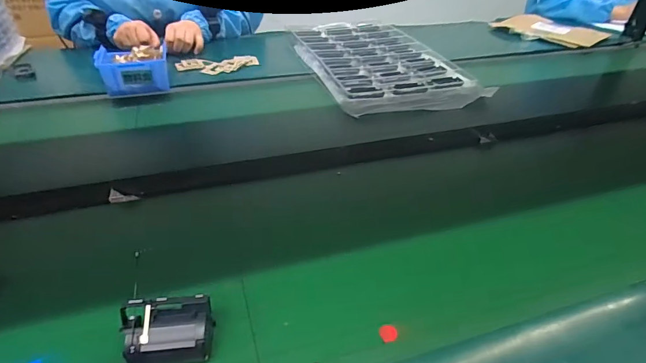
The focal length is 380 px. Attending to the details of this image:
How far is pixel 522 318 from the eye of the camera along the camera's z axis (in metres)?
0.359

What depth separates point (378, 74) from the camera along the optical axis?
2.601 feet

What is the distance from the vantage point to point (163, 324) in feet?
1.014

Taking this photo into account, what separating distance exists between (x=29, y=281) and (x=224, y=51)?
0.809 m

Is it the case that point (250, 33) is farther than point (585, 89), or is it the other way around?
point (585, 89)

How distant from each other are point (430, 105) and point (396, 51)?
263 mm

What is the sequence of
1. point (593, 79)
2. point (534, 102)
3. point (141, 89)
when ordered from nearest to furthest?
1. point (141, 89)
2. point (593, 79)
3. point (534, 102)

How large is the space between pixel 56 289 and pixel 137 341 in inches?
7.23

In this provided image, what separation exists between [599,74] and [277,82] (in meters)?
1.031

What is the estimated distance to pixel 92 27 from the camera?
3.094 feet

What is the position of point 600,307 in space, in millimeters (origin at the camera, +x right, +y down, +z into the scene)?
(265, 120, 361)

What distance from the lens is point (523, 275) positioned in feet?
1.426

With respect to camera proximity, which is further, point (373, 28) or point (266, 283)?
point (373, 28)

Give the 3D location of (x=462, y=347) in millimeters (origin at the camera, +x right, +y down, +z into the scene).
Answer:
(124, 148, 337)

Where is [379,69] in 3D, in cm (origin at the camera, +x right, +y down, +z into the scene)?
(12.3, -24.3, 81.7)

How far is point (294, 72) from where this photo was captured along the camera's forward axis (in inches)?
32.69

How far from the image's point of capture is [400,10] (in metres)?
2.166

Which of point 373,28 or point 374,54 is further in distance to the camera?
point 373,28

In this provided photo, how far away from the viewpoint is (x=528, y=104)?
4.641 feet

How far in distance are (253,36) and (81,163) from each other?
583 millimetres

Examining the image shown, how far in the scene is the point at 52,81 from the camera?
1.005m

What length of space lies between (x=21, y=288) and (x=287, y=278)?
27.2 centimetres

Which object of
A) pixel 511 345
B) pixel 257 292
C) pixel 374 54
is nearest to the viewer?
pixel 511 345
